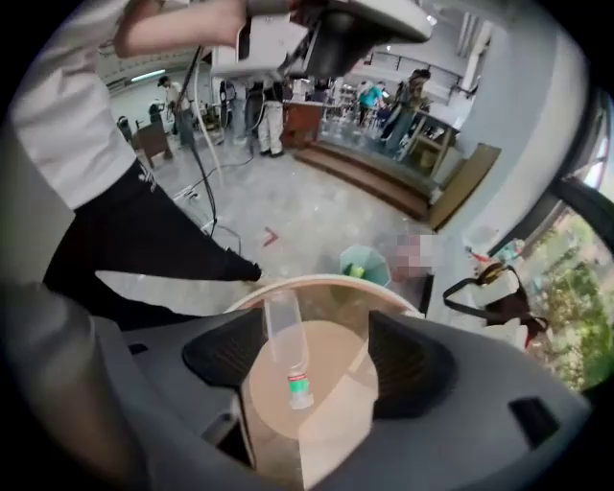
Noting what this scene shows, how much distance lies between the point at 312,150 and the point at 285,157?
0.421 meters

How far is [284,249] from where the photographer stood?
0.930 m

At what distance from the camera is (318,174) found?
1649 mm

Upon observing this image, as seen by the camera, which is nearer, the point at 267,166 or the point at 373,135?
the point at 267,166

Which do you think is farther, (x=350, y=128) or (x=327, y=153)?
(x=350, y=128)

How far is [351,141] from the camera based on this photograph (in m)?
2.110

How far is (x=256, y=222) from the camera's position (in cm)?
104.9

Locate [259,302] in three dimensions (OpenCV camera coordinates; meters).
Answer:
(-0.116, 0.136, 0.302)

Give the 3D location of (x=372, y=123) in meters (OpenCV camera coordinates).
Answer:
(1.762, -3.416, 3.276)

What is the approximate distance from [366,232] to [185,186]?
1993 millimetres

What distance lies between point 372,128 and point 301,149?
3046mm

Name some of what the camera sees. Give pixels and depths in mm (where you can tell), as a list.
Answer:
- bottle (284,350)
- bin (327,280): 356 mm

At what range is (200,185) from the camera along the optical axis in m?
1.310

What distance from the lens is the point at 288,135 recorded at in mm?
2044

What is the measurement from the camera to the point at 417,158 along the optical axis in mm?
2150

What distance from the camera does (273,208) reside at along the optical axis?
3.834ft

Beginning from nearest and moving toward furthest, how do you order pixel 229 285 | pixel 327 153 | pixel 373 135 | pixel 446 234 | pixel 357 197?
1. pixel 229 285
2. pixel 446 234
3. pixel 357 197
4. pixel 327 153
5. pixel 373 135

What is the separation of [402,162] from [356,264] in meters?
1.903
